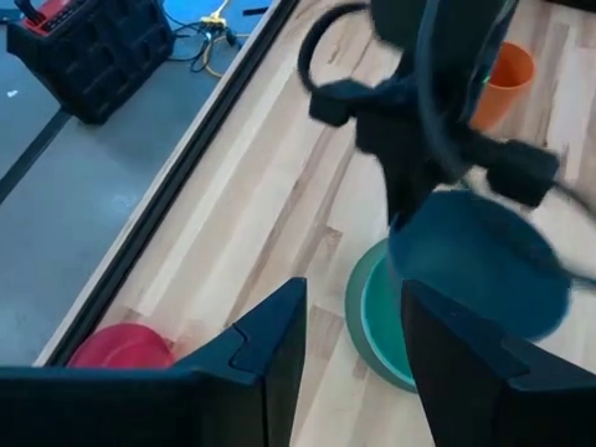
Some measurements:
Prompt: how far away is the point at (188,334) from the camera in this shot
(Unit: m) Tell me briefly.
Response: That's 0.48 metres.

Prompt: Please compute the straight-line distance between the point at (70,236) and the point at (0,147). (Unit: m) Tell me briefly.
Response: Around 0.54 metres.

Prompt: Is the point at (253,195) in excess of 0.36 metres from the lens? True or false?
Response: True

